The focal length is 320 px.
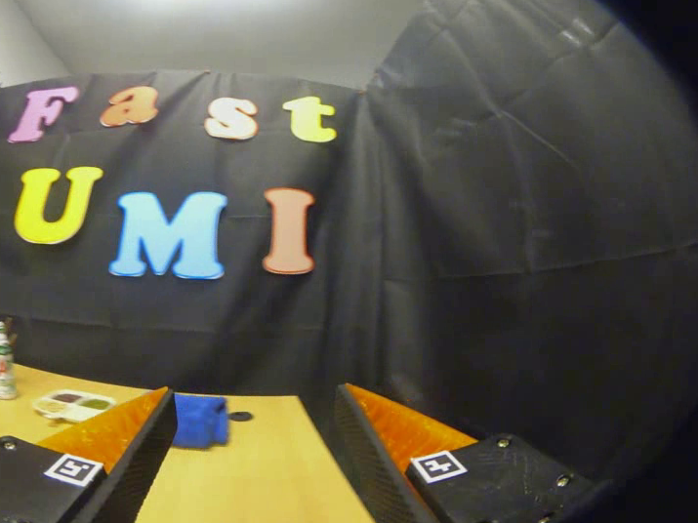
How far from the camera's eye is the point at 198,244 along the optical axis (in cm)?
66.3

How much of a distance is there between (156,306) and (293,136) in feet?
1.904

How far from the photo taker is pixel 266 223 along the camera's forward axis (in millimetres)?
724

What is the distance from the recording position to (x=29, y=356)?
1.450ft

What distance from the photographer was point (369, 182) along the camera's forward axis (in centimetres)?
75.1

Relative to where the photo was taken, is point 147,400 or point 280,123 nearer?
point 147,400

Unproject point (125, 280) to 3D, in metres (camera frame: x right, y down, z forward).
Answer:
(-0.495, 0.050, 0.589)

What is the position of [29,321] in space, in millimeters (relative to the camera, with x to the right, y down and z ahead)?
(-731, 169, 457)

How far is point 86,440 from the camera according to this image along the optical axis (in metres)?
0.057

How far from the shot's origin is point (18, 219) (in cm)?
44.5

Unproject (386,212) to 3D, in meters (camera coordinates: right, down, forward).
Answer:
(0.092, -0.133, 0.756)

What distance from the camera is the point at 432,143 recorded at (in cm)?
67.3

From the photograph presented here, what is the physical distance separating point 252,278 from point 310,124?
1.525ft

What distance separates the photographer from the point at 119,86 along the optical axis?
2.067ft

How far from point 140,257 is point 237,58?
2.259ft

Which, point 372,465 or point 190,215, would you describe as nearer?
point 372,465

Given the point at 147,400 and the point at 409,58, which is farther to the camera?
the point at 409,58

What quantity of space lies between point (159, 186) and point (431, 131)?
2.164 feet

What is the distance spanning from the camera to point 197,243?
2.174 ft

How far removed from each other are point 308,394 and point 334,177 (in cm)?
60.2

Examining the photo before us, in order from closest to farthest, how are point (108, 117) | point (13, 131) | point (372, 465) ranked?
point (372, 465)
point (13, 131)
point (108, 117)

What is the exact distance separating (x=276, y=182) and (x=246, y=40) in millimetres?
519

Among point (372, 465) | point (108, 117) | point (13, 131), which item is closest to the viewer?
point (372, 465)
